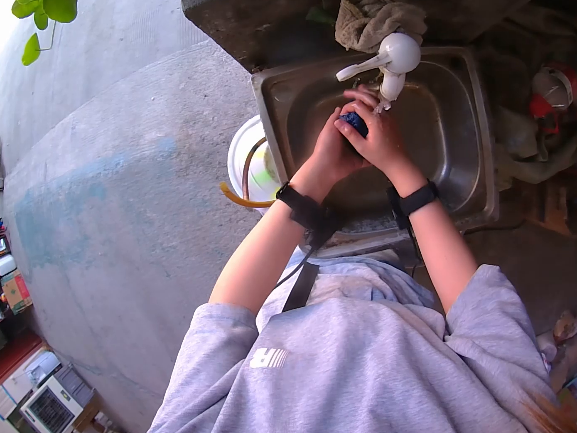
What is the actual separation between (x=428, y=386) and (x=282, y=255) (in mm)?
234

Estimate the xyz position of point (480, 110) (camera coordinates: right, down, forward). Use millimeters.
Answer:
(376, -210, 370)

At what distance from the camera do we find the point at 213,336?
0.792 feet

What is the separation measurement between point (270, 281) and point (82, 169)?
2146 mm

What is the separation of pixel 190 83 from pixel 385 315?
62.83 inches

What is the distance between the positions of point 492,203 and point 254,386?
54.9 centimetres

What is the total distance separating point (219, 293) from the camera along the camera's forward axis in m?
0.297

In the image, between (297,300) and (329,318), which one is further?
(297,300)

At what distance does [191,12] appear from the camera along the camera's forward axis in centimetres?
21.9

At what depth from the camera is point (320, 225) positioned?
0.365 m

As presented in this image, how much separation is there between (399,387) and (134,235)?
72.35 inches

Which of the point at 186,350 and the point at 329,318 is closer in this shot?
the point at 186,350

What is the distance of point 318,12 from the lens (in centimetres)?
22.5

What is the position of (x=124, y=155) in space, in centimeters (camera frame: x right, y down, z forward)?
(-114.1, -41.2, 147.6)

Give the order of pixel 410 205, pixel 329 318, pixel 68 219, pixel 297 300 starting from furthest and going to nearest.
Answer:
pixel 68 219
pixel 297 300
pixel 410 205
pixel 329 318

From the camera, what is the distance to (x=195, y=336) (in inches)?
9.69

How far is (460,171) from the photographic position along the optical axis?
1.580ft

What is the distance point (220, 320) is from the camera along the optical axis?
26.4cm

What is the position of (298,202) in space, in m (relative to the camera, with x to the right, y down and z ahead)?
(0.013, -0.018, 0.327)

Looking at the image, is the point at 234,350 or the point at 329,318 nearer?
the point at 234,350

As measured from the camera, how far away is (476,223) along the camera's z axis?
437mm

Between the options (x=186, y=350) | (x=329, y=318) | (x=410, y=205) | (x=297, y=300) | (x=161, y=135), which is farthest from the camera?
(x=161, y=135)

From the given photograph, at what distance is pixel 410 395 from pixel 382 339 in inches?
3.03
